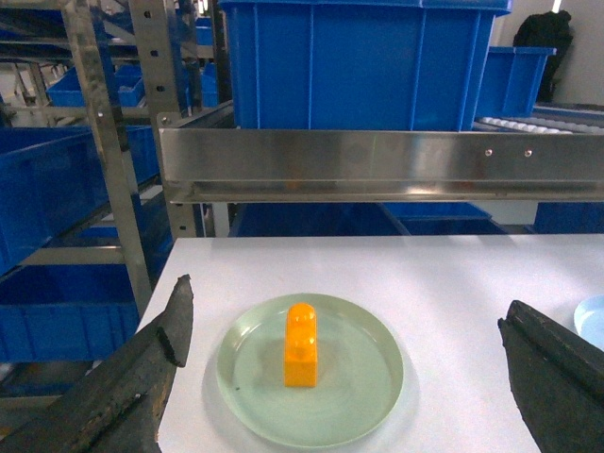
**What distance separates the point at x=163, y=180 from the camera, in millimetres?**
540 millimetres.

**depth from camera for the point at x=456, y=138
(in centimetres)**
50.4 centimetres.

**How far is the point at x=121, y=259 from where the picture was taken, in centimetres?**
69.6 centimetres.

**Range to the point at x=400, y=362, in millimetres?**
369 millimetres.

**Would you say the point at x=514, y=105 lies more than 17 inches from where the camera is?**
Yes.

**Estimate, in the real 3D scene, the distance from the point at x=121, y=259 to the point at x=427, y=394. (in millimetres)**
576 millimetres.

